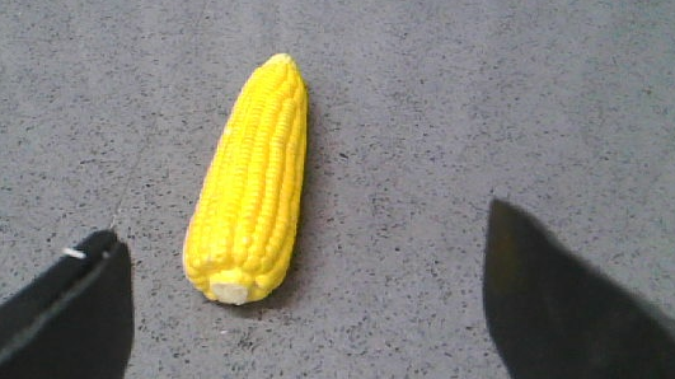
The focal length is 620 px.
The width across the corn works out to 0.047 m.
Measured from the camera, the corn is 0.278 m away.
